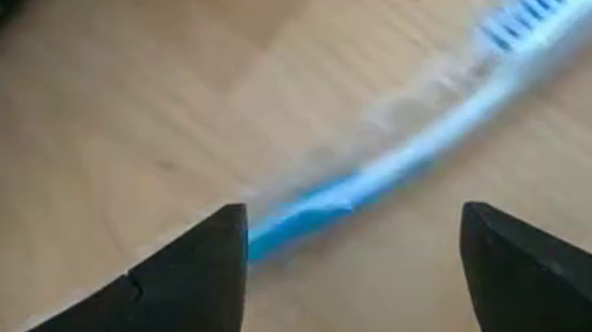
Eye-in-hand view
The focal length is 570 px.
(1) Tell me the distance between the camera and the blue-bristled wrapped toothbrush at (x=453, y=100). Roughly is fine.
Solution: The camera sees the blue-bristled wrapped toothbrush at (x=453, y=100) at a depth of 13 cm.
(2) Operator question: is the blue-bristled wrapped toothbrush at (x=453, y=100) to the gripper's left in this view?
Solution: No
